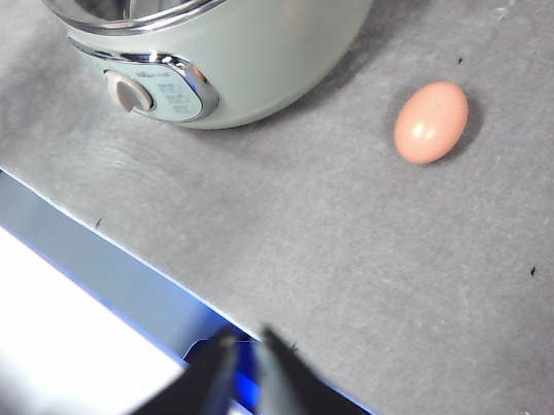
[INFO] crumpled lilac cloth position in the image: not in this picture
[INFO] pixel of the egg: (433, 122)
